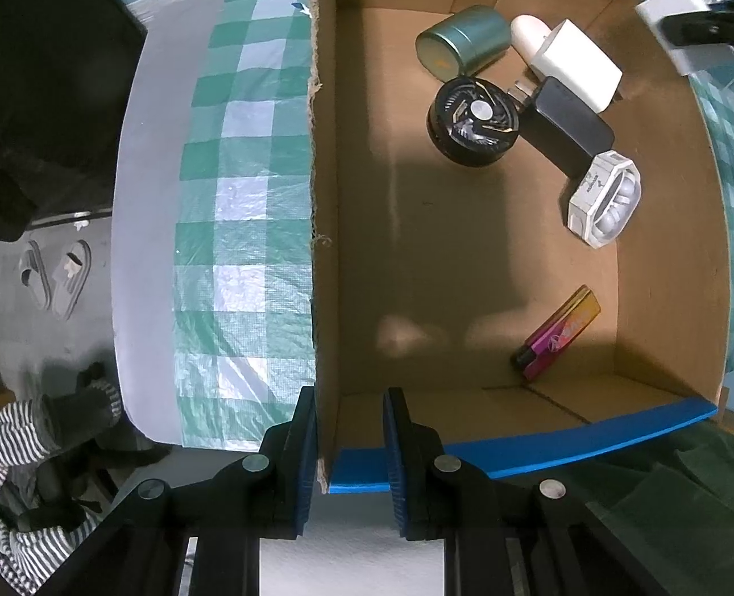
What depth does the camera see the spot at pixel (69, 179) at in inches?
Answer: 18.5
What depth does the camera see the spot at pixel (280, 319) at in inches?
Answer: 8.2
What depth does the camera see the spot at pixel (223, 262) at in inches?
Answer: 8.2
